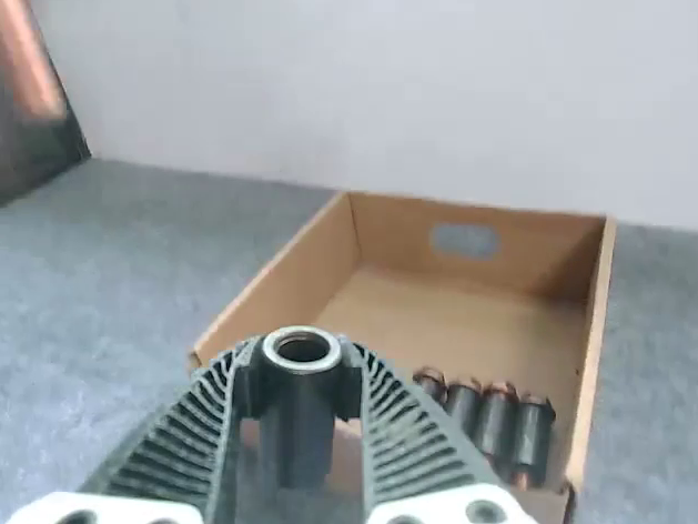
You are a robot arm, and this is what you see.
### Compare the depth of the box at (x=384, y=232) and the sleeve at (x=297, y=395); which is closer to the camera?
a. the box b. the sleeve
b

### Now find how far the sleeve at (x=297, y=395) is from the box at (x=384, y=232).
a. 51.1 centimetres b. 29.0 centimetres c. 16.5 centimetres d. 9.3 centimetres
b

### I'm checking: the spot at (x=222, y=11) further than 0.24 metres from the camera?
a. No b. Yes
b

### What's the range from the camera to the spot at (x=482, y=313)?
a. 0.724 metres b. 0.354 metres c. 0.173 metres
b

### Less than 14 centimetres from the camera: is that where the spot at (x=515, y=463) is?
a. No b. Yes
a

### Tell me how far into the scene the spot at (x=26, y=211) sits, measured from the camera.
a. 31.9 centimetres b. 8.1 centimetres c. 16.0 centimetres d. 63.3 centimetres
d

